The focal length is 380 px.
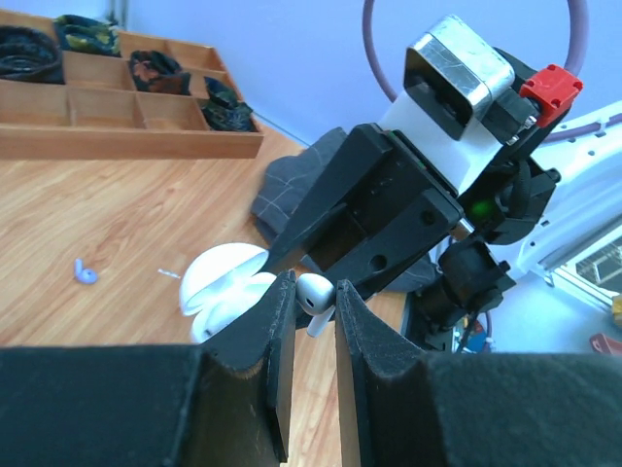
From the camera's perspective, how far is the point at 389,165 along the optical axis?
19.8cm

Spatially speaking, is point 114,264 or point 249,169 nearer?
point 114,264

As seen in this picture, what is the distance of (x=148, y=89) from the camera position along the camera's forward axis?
0.56 meters

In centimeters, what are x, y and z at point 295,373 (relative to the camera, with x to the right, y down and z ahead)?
(-2.4, 15.3, 42.6)

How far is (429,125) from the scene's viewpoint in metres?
0.19

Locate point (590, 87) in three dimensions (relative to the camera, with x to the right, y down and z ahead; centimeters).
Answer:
(43.4, -23.8, 59.6)

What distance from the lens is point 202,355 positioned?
40 mm

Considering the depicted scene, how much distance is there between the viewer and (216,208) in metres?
0.53

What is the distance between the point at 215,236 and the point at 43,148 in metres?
0.23

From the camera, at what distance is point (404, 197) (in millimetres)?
199

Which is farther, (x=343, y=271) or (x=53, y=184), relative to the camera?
(x=53, y=184)

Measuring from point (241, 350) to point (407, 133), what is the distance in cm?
16.0

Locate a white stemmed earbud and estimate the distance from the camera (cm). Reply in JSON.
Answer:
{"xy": [318, 299], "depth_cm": 14.0}

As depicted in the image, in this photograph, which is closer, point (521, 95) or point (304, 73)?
point (521, 95)

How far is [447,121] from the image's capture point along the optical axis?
18.5 cm

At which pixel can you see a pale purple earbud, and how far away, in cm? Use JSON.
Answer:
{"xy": [86, 271], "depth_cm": 39.2}

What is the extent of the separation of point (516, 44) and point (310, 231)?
0.58 metres

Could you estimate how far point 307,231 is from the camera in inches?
7.87

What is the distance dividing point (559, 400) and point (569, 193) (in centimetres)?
35.3
